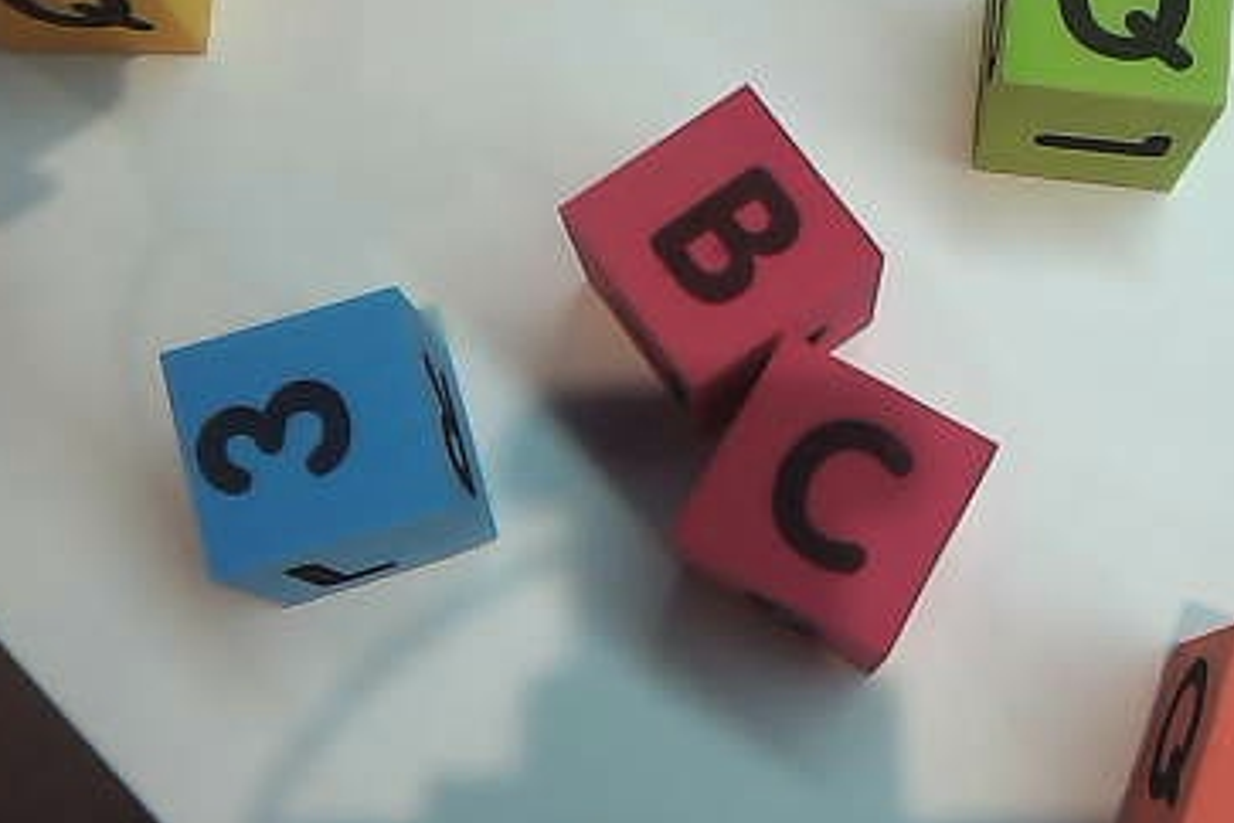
1. depth of the lime-green cube
In cm, please.
34.3
2. What's the grasp width for the red block at (827,501) (cm)?
5.0
3. Camera distance of the red block at (827,501) (cm)?
31.4
4. I want to know how far the blue block at (321,423) is from the camera. In cm, please.
31.5
